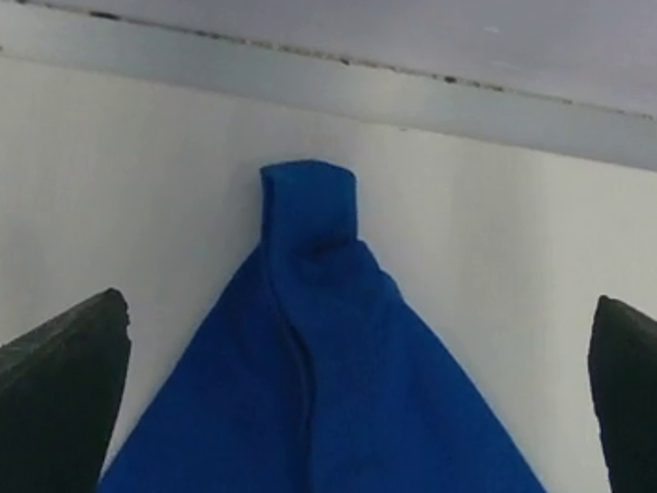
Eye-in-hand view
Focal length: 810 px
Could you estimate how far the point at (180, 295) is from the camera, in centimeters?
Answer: 20.7 centimeters.
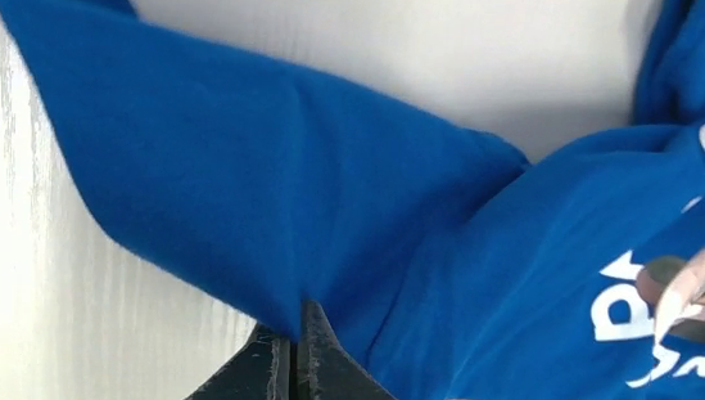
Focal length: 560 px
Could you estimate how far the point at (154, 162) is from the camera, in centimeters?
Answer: 16.5 centimeters.
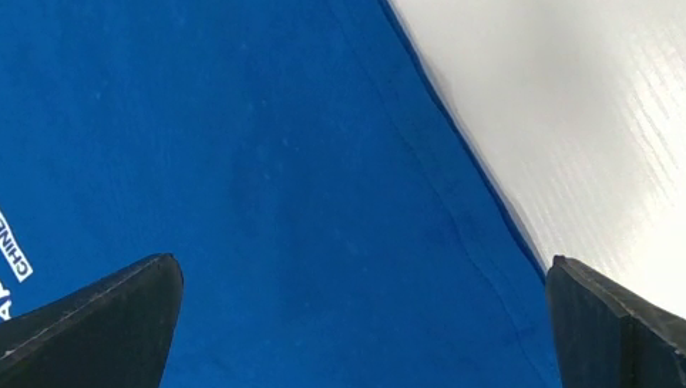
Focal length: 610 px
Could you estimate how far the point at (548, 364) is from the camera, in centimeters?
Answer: 22.2 centimeters.
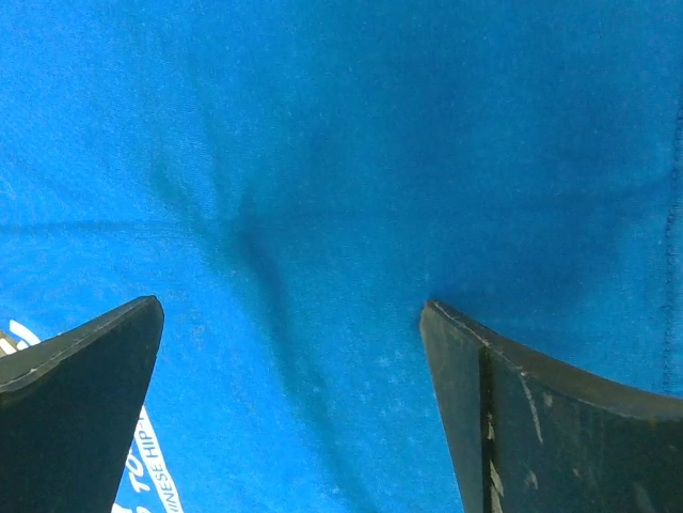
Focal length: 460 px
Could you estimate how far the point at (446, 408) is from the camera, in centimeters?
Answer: 13.3 centimeters.
